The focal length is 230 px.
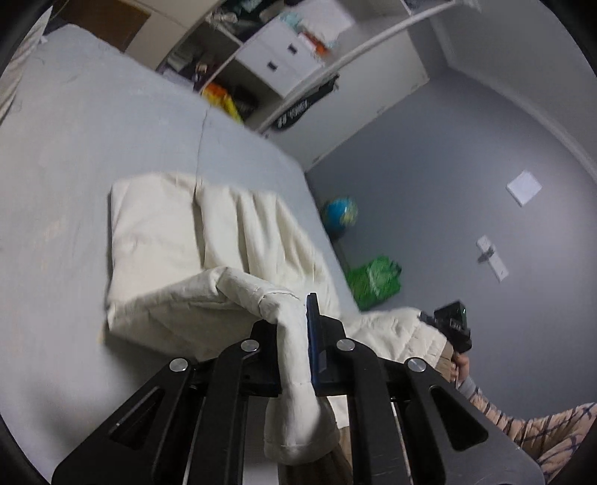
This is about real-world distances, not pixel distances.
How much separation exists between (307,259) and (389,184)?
5.787 ft

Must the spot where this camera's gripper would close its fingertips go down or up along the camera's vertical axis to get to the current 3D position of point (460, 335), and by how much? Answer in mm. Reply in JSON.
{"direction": "down", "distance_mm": 156}

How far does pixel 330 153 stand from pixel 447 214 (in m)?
1.517

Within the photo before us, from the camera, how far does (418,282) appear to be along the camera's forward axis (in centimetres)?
151.0

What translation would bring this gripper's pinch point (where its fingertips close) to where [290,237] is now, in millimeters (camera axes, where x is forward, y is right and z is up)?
(321, -17, 49)

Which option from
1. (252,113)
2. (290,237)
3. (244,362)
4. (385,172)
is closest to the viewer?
(244,362)

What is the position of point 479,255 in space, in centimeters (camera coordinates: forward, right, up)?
(124.2, 125.9, -7.4)

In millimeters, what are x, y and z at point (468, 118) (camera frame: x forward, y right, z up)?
(1473, 1603, 1195)

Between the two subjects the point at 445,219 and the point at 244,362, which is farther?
the point at 445,219

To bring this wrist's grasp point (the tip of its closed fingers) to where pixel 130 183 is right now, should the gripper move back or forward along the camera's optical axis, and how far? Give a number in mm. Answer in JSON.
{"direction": "forward", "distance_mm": 161}

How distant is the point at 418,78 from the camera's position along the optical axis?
5.981 feet

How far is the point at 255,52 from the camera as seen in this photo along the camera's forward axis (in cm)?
109.2

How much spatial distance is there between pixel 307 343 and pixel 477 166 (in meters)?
2.061

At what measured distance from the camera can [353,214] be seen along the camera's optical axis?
178.1cm

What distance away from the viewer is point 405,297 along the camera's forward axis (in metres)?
1.542

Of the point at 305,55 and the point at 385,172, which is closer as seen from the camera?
the point at 305,55

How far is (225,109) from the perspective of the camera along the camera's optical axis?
4.593ft

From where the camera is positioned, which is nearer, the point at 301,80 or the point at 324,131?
the point at 301,80

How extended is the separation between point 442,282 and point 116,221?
173.2 cm

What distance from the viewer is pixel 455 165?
1.521m

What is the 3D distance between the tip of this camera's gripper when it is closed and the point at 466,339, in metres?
0.459

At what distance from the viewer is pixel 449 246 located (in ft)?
4.676

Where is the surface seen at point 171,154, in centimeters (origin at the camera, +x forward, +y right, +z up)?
(48.4, -32.1, 22.8)

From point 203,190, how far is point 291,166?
84.7 centimetres

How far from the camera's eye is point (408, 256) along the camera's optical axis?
1631mm

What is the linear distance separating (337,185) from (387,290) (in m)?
1.241

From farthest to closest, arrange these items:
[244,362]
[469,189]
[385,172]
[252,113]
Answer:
[385,172]
[252,113]
[469,189]
[244,362]
